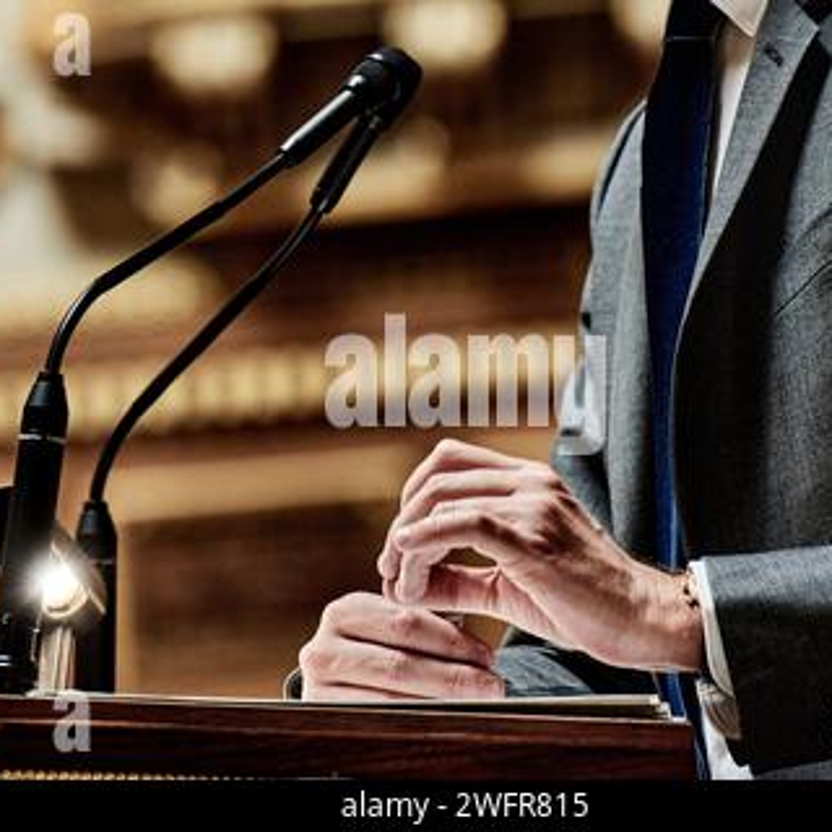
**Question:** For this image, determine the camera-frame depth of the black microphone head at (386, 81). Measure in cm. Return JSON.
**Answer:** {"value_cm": 151.2}

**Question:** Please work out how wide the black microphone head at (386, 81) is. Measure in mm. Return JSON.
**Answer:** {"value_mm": 28}

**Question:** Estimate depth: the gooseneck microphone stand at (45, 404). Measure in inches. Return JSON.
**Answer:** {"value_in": 56.1}

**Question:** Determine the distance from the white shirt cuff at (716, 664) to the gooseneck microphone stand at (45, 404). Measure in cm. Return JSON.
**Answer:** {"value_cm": 31.2}

